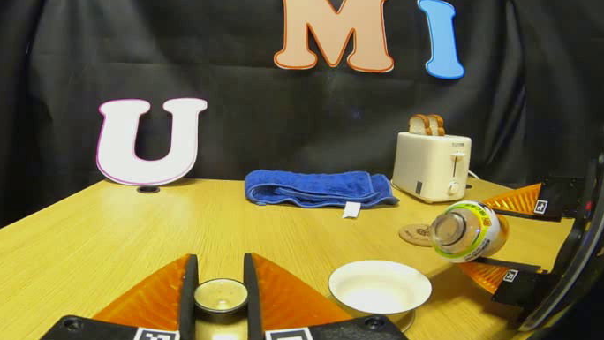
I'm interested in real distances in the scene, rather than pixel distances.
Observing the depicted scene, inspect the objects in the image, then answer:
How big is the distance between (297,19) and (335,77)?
0.212 meters

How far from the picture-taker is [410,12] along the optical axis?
75.4 cm

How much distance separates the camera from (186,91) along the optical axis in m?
0.739

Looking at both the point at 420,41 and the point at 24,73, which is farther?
the point at 420,41

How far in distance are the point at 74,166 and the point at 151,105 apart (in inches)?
12.35

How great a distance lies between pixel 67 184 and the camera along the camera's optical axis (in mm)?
601

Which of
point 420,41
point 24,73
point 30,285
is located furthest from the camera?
point 420,41

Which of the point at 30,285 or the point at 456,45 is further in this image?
the point at 456,45

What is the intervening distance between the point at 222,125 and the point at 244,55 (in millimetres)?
242

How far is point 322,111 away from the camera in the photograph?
79.9cm

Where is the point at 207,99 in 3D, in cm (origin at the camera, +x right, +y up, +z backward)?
(-26.7, 22.8, -74.8)

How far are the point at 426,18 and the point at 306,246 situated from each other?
884 millimetres

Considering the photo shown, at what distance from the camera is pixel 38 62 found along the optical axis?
1.541ft

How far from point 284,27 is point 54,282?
2.621 feet

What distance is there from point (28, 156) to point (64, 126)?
0.501ft

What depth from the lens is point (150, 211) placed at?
45.6 centimetres

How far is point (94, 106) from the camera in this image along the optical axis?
0.636 metres

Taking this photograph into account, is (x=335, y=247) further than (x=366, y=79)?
No

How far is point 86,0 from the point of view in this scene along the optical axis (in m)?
0.533

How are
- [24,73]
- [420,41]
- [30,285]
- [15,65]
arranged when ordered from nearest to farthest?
[30,285] < [15,65] < [24,73] < [420,41]

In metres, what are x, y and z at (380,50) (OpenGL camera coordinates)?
(0.257, 0.386, -0.764)

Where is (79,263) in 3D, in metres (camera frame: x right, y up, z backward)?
(-0.237, -0.136, -0.232)

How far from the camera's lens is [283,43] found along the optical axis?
0.713 meters
